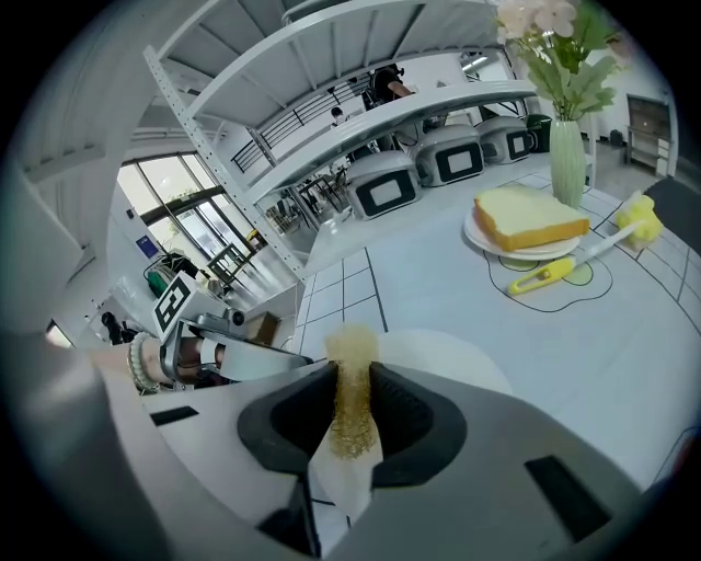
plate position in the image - (450,354)
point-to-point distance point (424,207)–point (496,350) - 25 inches
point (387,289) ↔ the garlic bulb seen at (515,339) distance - no garlic bulb in view
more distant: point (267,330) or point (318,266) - point (267,330)
